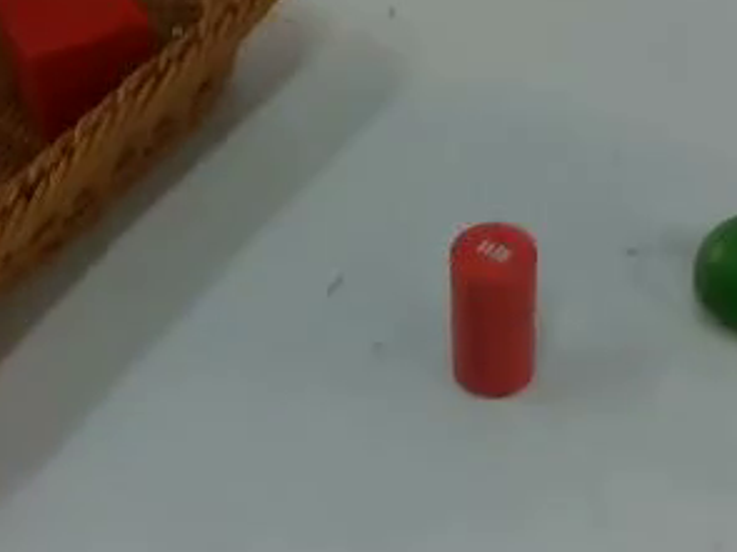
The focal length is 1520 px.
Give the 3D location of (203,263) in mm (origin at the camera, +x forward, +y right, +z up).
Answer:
(589, -64, 5)

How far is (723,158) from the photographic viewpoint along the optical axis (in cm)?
62.0

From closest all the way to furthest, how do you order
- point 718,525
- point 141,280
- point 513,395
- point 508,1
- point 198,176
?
point 718,525
point 513,395
point 141,280
point 198,176
point 508,1

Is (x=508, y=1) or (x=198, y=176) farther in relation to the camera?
(x=508, y=1)

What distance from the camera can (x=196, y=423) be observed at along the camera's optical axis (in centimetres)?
52.9

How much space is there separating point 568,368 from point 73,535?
0.18 meters

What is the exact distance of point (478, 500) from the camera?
49.9cm

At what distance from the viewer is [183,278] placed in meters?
0.58

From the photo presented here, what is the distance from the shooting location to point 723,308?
1.758 ft

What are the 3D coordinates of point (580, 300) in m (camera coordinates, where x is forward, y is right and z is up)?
(0.565, 0.079, -0.009)

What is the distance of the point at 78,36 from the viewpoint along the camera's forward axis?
590 millimetres

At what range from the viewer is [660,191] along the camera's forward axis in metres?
0.61

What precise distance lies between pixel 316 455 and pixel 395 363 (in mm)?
51

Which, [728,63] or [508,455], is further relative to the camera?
[728,63]

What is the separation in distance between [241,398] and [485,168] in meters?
0.15

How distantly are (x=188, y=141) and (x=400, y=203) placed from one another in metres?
0.10

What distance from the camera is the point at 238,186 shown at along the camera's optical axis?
0.62m

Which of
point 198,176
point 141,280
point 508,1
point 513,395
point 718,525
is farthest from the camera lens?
point 508,1

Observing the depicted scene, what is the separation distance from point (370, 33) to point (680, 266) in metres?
0.20

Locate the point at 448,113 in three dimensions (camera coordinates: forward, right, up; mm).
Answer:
(650, 34, 69)

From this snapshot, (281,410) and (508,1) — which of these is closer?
(281,410)

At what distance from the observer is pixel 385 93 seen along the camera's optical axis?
663 millimetres

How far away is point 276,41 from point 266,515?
271 mm
